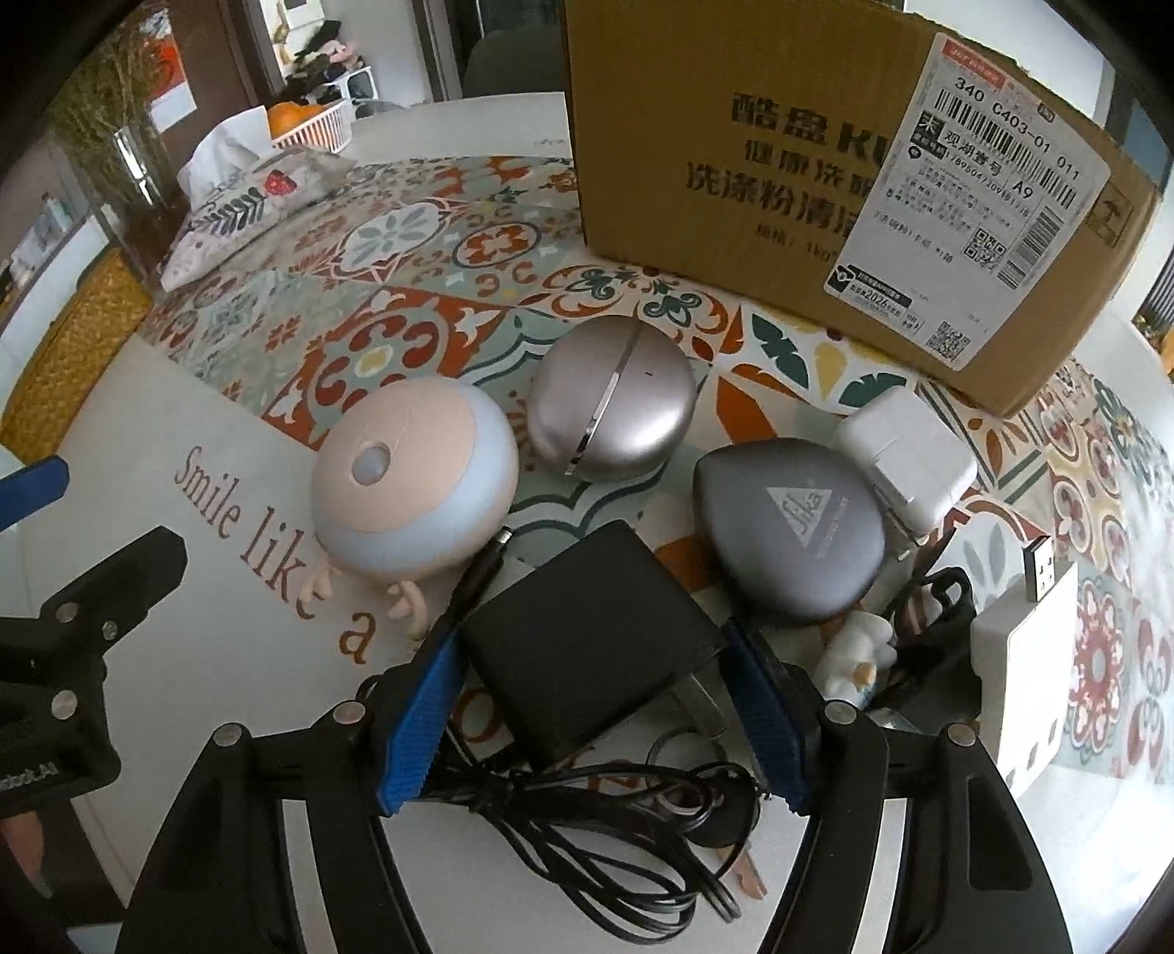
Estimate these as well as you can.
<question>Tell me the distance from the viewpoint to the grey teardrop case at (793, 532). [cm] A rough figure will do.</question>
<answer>11 cm.</answer>
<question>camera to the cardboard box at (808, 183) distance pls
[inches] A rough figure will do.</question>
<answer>5 in.</answer>
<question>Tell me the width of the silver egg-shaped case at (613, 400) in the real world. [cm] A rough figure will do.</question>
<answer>5 cm.</answer>
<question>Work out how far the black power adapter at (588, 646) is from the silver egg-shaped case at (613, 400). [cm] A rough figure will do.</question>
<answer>7 cm.</answer>
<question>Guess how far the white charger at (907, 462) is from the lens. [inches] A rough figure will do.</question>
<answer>4 in.</answer>
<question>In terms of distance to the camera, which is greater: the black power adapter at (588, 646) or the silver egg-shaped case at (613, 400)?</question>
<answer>The silver egg-shaped case.</answer>
